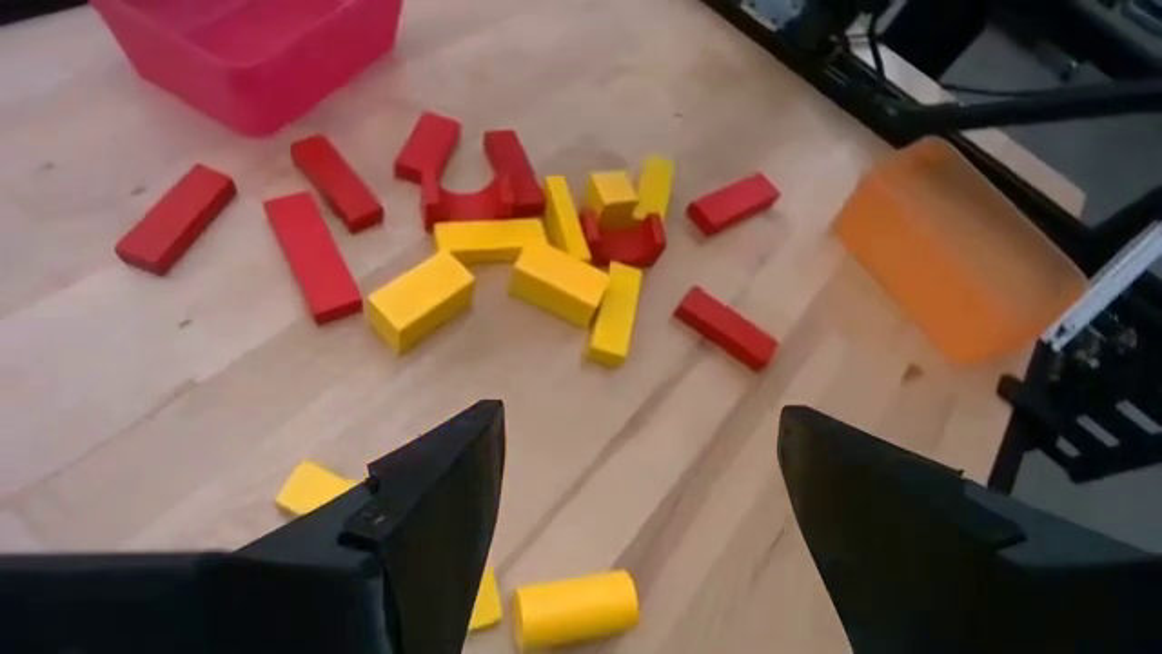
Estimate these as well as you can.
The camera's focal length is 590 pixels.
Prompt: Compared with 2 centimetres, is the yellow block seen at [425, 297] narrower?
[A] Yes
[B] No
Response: [B]

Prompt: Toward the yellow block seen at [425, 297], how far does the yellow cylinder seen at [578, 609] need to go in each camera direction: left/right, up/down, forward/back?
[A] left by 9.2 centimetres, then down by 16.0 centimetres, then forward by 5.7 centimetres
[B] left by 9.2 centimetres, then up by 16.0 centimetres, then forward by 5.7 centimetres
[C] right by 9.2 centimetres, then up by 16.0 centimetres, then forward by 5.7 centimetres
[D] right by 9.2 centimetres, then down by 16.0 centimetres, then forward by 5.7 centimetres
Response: [B]

